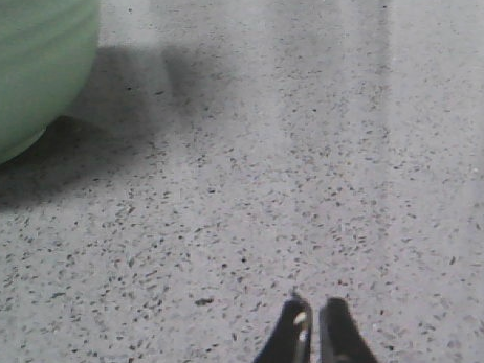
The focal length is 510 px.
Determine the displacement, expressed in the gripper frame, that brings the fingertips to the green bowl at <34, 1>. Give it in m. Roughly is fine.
0.11 to the left; 0.07 up; 0.12 forward
